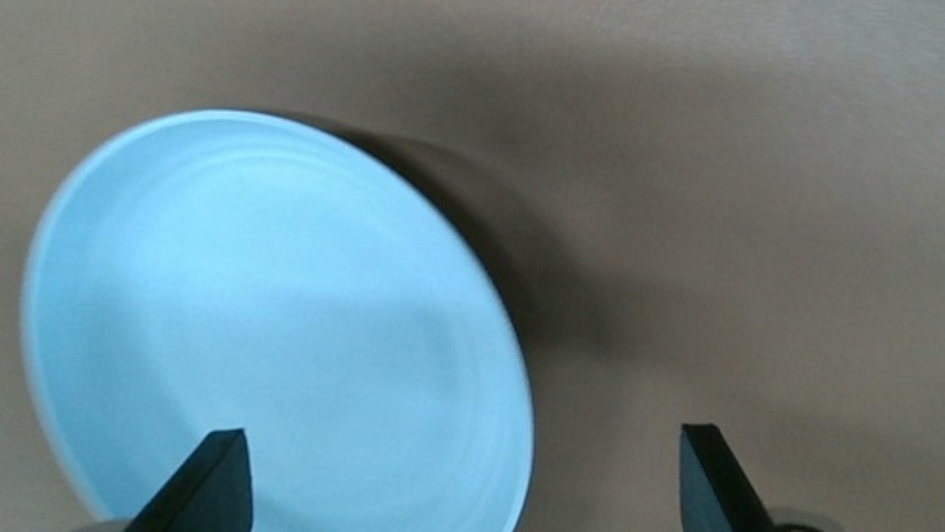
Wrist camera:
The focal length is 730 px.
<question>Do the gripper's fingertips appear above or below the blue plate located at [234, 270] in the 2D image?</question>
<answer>Below.</answer>
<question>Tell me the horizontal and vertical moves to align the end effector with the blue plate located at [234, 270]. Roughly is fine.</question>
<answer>92mm left and 11mm up.</answer>
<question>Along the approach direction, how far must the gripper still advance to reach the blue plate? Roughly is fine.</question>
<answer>111mm.</answer>
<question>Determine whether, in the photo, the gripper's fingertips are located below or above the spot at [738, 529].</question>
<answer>Above.</answer>
